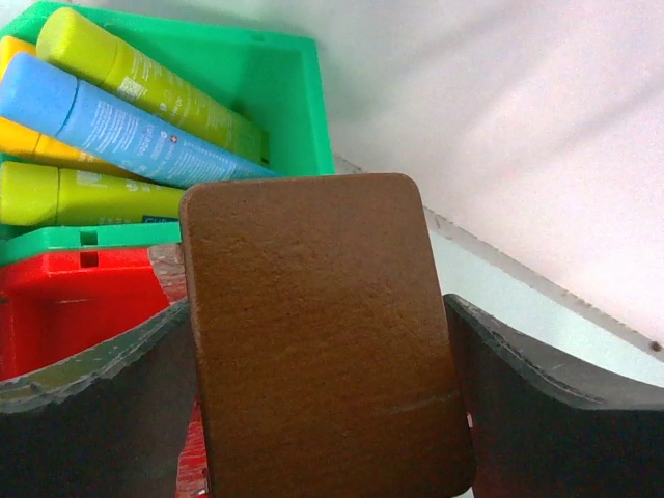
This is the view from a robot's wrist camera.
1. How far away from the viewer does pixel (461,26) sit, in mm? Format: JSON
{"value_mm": 233}
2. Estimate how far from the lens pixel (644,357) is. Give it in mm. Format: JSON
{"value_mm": 432}
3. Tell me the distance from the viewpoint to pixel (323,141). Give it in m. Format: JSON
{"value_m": 0.248}
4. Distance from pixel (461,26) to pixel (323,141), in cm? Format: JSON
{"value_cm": 9.3}
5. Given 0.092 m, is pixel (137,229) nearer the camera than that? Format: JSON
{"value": false}
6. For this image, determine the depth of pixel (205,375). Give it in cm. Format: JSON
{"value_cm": 9.1}
